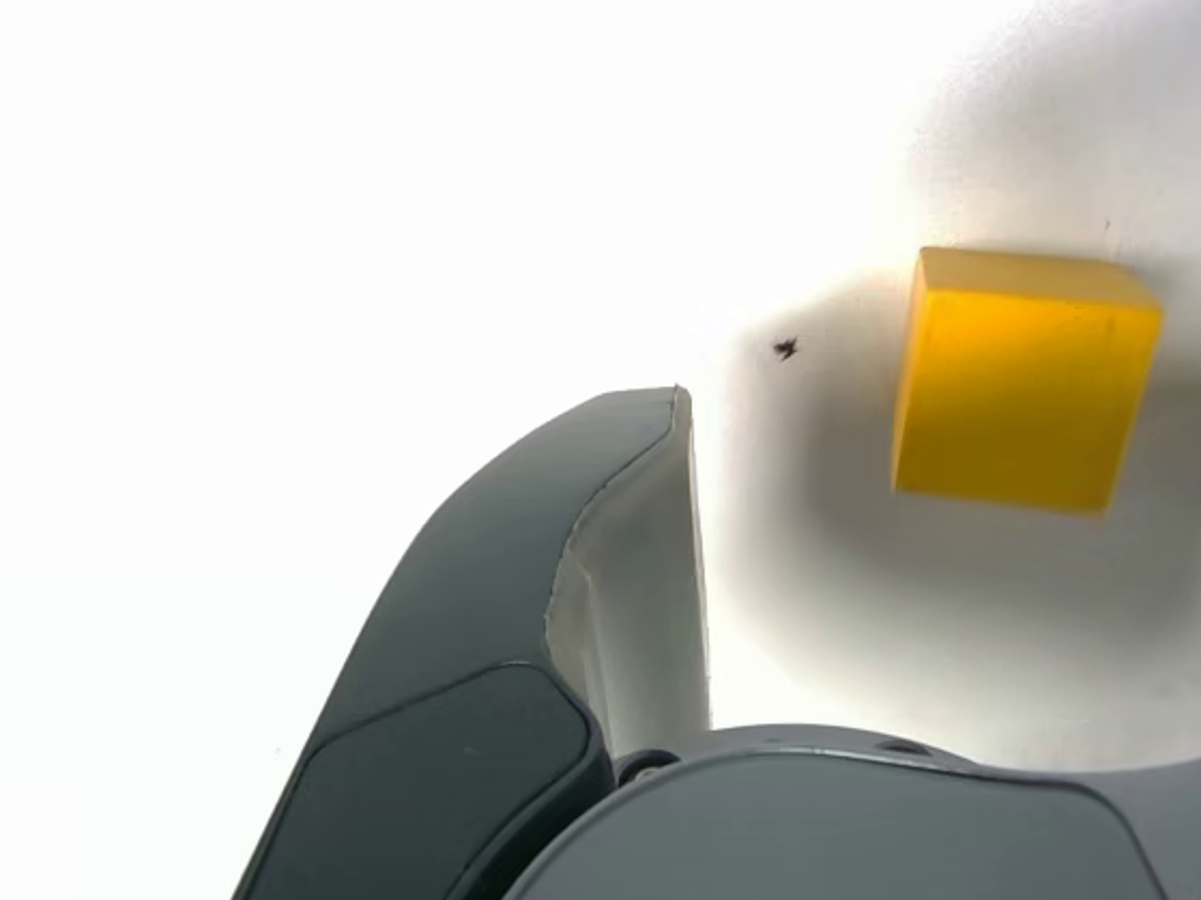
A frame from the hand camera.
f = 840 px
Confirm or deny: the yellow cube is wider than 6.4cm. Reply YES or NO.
NO

